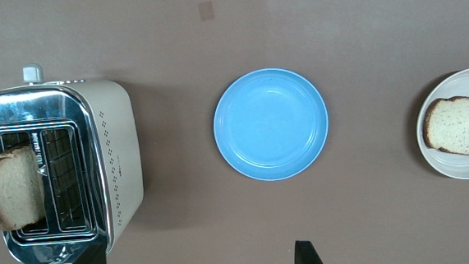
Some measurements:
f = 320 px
Should the camera swing left or right to bring the toaster toward the centre of the view?
Answer:
Left.
Suppose I mirror this picture across its horizontal axis. Would the toaster then appear on the left or right?
Answer:
Left.
